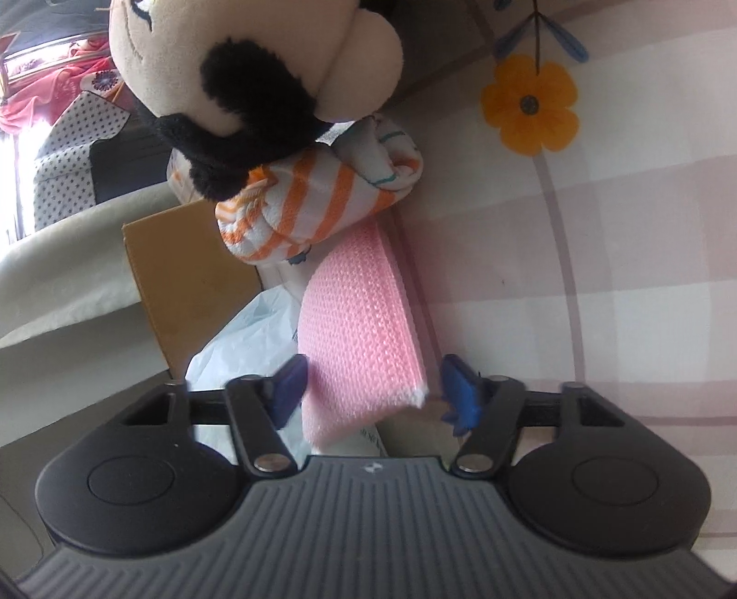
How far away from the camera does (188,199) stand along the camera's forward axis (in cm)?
44.5

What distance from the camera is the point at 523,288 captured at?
0.135 meters

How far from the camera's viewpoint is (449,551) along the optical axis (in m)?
0.037

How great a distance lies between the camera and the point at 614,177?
94mm

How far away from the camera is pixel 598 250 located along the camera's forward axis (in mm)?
107

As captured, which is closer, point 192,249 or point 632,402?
point 632,402

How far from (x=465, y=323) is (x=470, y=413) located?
7.0cm

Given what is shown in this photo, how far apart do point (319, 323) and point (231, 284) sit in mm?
199

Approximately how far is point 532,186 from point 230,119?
0.357 feet

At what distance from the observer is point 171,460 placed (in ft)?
0.167

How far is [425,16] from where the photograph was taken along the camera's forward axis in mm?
116

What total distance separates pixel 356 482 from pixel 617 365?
12.0cm

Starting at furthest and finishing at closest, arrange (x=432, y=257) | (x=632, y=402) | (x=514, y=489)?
(x=432, y=257), (x=632, y=402), (x=514, y=489)

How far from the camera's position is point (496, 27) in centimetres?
9.9

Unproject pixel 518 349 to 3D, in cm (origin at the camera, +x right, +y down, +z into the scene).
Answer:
(6.7, 3.1, 14.7)

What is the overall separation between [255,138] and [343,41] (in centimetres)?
4.2

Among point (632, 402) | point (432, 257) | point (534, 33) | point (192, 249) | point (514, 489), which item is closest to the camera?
point (514, 489)

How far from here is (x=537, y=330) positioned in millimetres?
137

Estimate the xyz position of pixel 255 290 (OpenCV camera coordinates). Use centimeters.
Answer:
(-12.1, 0.8, 34.0)

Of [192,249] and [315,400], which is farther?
[192,249]

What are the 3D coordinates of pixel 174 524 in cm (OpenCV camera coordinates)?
(-3.0, 3.7, 3.6)

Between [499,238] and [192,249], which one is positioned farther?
[192,249]

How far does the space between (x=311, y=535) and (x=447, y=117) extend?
146 mm
